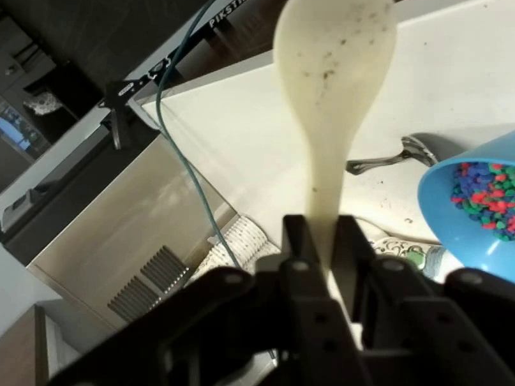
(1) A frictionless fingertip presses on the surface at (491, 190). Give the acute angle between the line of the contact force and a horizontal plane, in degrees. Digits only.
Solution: 76
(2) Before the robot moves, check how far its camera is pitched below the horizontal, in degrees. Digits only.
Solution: 14
